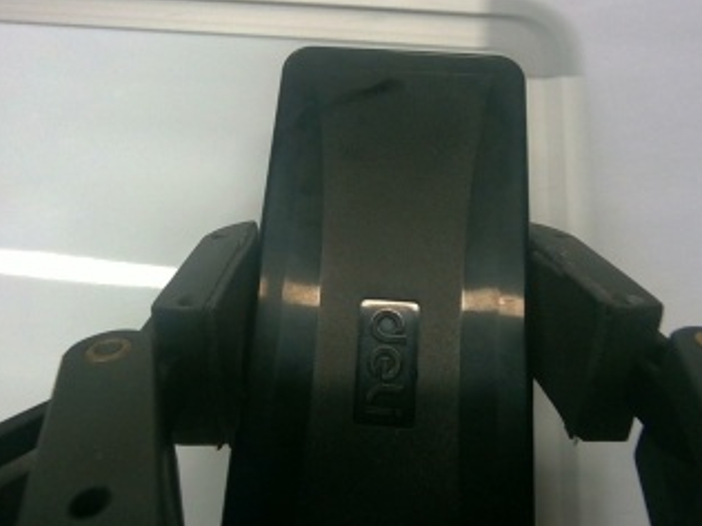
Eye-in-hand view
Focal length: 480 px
Query: From where this photo was taken, how far away is pixel column 229, row 433?
Result: 7.7 cm or so.
Query: How far apart, point to point, are pixel column 454, row 467 and the black eraser at column 392, row 274?
Result: About 3.3 cm apart.
Query: Estimate how far from the lens pixel column 454, row 467 is.
Result: Approximately 7.5 cm.
Query: farther from camera: pixel column 327, row 504 than pixel column 36, row 32? Answer yes or no.
Result: no
